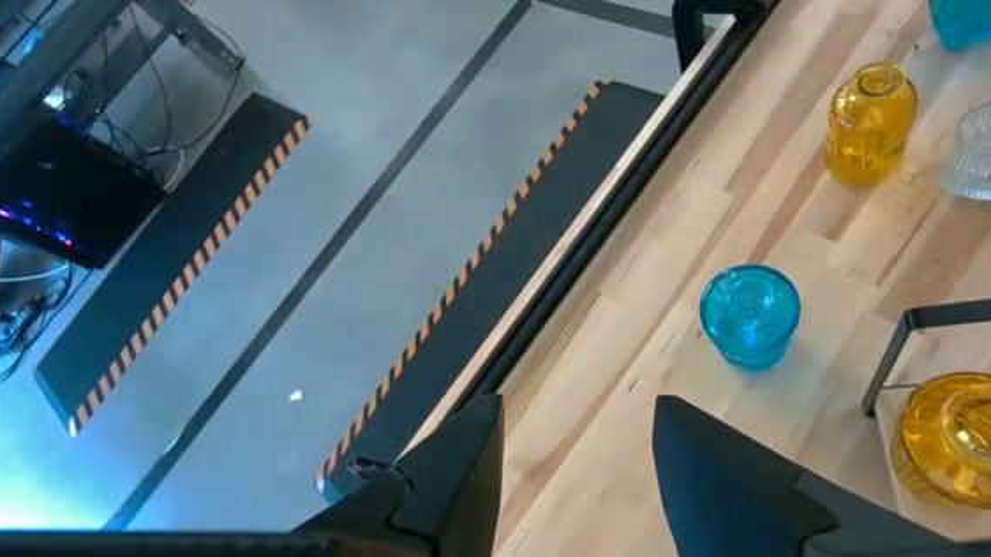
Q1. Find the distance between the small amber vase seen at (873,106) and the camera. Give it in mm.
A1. around 429 millimetres

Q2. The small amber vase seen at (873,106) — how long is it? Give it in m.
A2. around 0.102 metres

